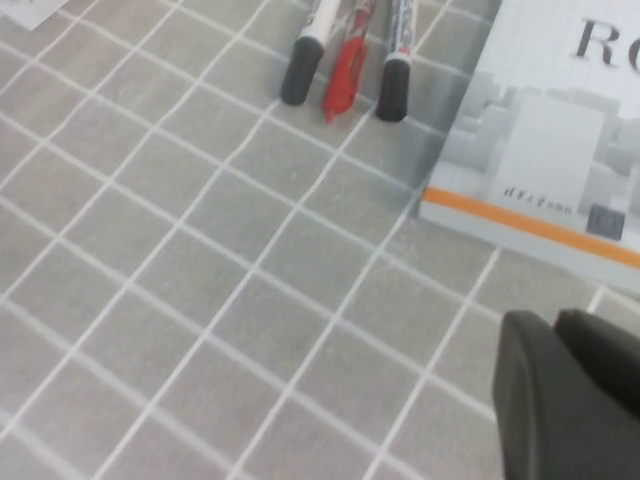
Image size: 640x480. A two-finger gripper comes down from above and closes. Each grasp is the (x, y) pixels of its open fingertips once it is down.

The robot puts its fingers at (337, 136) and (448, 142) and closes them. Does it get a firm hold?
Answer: No

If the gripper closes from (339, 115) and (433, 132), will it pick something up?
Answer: No

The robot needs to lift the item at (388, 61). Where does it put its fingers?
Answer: [[361, 78], [429, 83]]

